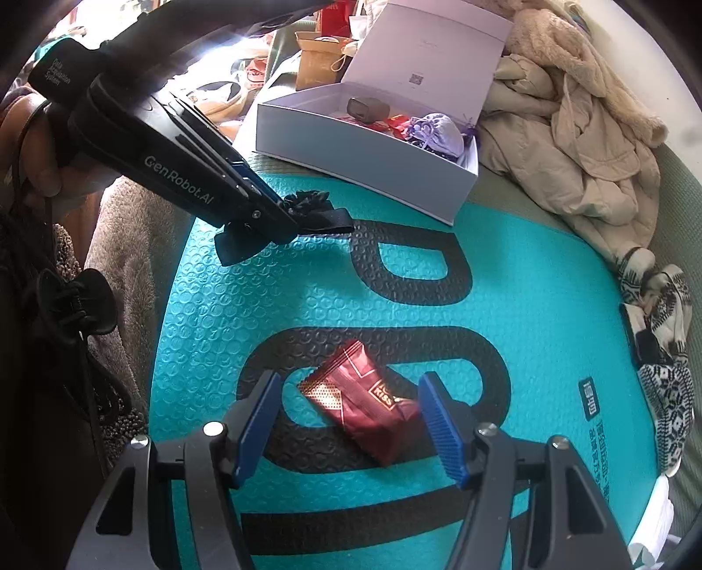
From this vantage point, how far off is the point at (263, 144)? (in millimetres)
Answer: I'd say 242 mm.
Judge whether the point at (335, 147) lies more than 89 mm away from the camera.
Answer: yes
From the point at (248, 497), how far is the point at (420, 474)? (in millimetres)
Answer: Close to 91 mm.
